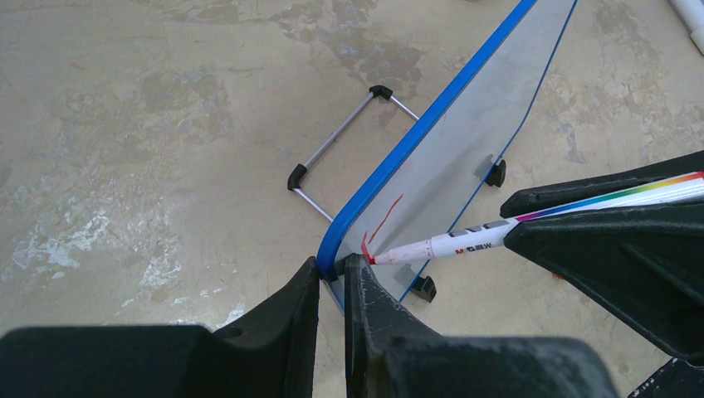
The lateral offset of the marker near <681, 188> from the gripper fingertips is 113 mm right.
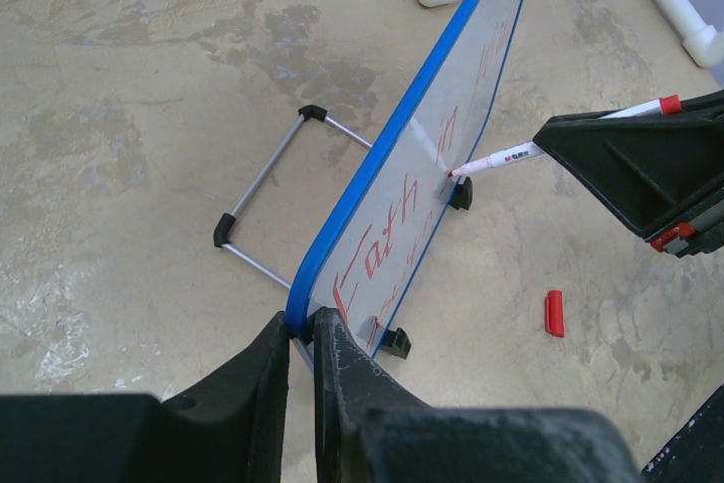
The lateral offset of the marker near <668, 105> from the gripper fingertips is 179 mm right.
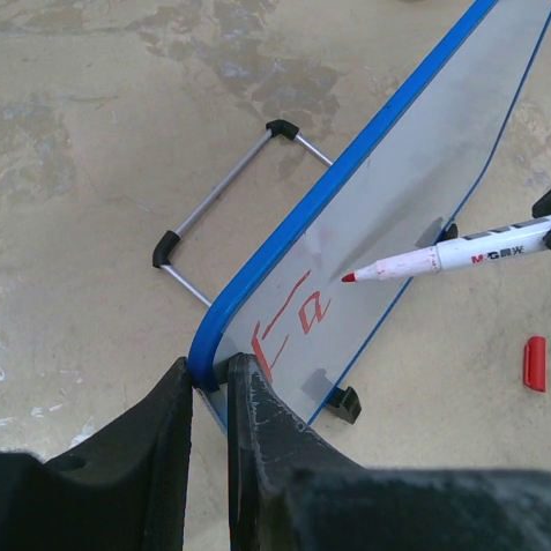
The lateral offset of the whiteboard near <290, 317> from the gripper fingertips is 23 mm right.
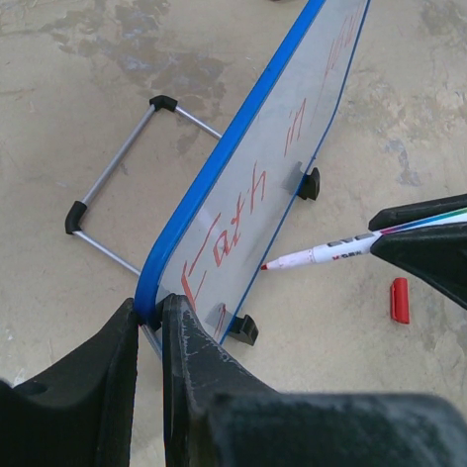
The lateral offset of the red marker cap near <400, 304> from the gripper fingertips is 208 mm right.
